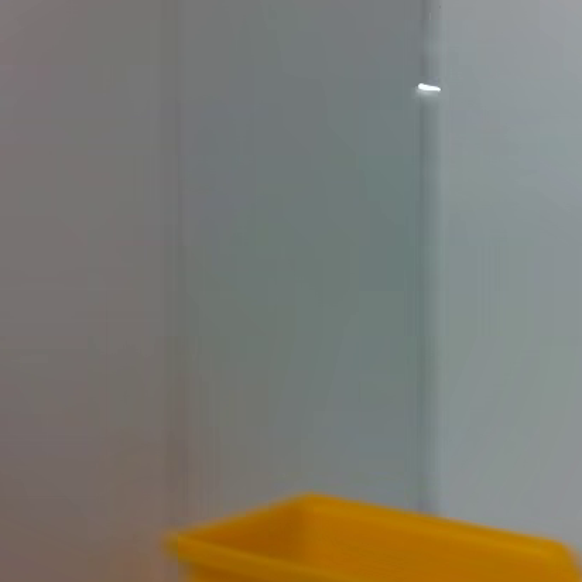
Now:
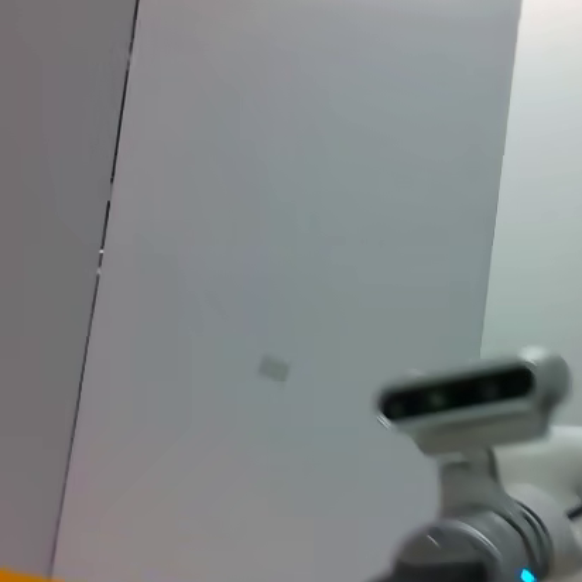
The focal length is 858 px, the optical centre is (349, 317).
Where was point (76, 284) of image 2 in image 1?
[403, 235]
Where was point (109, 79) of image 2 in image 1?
[413, 30]
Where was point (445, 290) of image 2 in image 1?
out of view
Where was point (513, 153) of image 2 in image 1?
out of view
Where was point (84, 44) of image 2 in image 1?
out of view
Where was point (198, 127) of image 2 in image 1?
[504, 61]
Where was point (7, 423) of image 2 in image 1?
[361, 370]
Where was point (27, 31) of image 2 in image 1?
out of view
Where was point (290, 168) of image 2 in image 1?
out of view
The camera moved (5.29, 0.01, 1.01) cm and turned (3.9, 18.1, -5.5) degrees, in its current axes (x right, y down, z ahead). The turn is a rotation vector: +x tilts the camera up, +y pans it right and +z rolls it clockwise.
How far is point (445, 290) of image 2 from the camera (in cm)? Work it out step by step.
Same point in image 1: out of view, so can't triangulate
Depth by eye ≈ 85.8 cm
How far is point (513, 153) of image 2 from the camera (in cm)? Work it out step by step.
Same point in image 1: out of view, so can't triangulate
Depth by eye ≈ 280.2 cm
